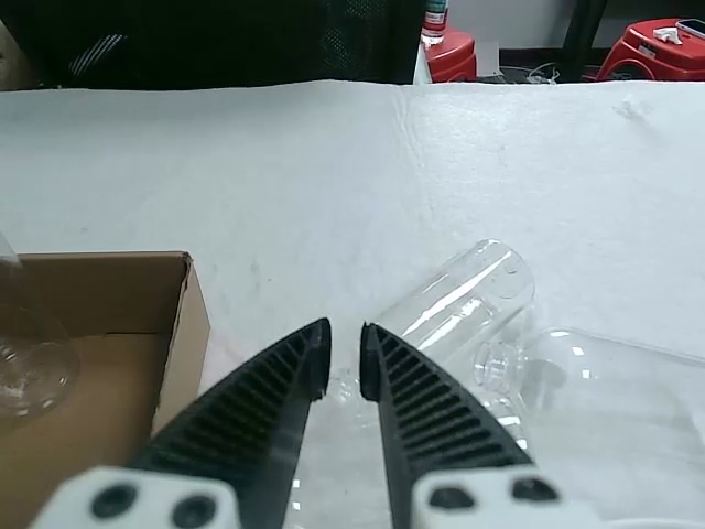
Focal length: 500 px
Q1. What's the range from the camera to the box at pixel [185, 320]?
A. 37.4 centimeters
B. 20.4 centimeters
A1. B. 20.4 centimeters

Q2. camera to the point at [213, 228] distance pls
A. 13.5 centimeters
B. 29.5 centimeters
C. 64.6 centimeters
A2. B. 29.5 centimeters

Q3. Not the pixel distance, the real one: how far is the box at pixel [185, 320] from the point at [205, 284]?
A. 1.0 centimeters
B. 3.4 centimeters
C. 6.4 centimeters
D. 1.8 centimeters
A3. C. 6.4 centimeters

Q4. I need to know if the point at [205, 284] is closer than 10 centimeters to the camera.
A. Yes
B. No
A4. B. No

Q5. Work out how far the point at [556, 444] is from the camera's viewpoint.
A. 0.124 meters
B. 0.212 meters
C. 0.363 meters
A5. B. 0.212 meters

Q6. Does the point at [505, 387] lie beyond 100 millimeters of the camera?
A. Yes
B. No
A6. A. Yes

